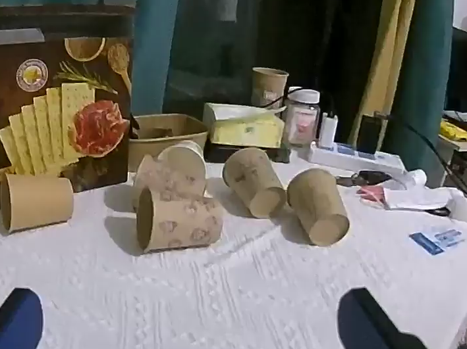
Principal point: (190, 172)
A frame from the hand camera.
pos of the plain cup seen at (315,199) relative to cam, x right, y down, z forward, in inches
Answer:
[6.3, 0.9, 19.2]
